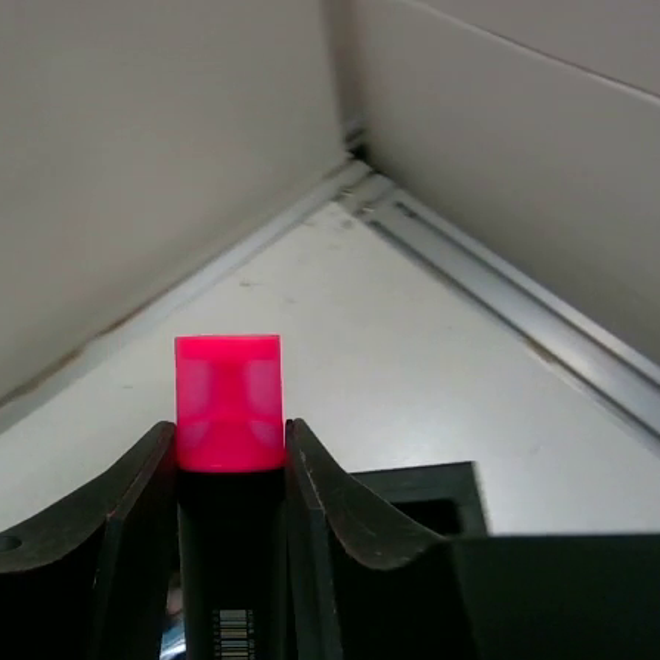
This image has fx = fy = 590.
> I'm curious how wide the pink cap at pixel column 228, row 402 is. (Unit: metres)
0.023 metres
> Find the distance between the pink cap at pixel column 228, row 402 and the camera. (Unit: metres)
0.120 metres
